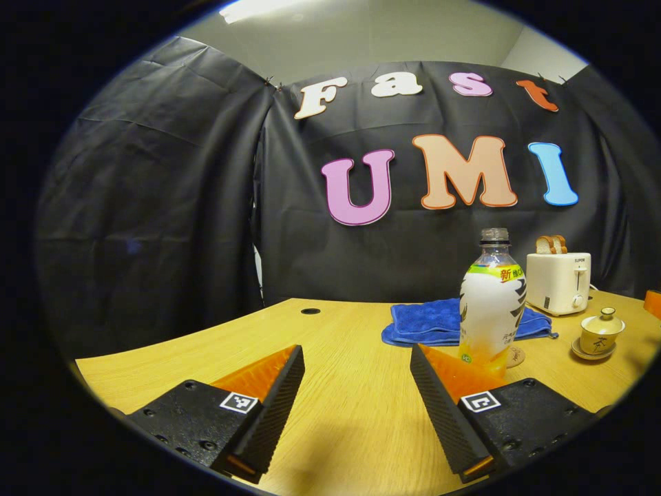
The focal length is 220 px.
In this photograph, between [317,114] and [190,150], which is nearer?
[190,150]

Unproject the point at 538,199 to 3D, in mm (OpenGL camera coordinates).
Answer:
(756, 216, -528)

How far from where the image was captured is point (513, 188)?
57.0 centimetres

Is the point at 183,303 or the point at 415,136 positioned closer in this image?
the point at 183,303

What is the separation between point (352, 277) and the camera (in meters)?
0.796

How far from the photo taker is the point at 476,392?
6.4 centimetres

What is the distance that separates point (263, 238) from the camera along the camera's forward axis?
32.83 inches

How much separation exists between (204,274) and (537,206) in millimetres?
1239

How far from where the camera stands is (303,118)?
947 mm

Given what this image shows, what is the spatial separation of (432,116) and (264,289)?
1.028m

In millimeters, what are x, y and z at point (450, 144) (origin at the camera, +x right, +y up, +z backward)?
(425, 440, -640)

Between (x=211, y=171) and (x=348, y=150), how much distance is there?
21.96 inches

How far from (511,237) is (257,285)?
0.960 metres

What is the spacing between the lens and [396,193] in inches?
28.83

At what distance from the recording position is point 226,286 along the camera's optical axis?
28.20 inches

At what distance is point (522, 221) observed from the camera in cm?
56.3

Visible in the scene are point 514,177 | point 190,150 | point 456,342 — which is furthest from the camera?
point 190,150

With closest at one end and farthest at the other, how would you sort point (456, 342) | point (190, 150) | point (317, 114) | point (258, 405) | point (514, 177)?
point (258, 405) → point (456, 342) → point (514, 177) → point (190, 150) → point (317, 114)

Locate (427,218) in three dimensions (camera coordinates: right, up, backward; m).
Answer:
(0.325, 0.115, -0.690)

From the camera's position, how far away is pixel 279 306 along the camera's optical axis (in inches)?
25.26

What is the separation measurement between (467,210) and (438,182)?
150mm

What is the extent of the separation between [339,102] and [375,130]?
12.89 inches
